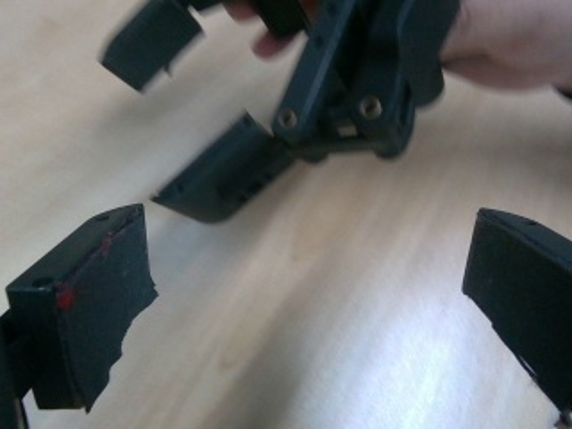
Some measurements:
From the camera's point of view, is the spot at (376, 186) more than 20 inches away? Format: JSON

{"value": false}

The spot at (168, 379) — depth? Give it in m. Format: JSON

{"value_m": 0.150}

